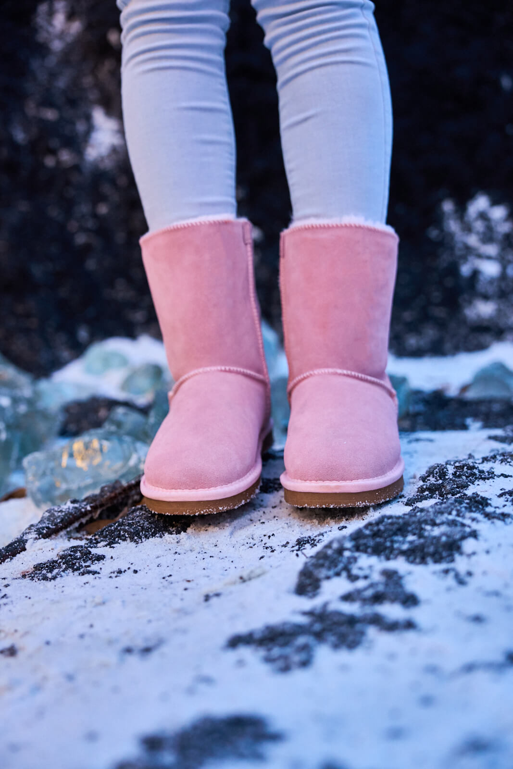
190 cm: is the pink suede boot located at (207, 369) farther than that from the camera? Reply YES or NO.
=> NO
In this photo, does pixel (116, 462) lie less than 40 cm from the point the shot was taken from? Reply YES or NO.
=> NO
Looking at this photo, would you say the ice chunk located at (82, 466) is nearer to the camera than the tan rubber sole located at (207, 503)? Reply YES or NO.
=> NO
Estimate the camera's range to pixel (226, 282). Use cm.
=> Around 75.9 cm
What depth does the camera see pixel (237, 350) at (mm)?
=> Around 775 mm
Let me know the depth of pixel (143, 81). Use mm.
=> Around 748 mm
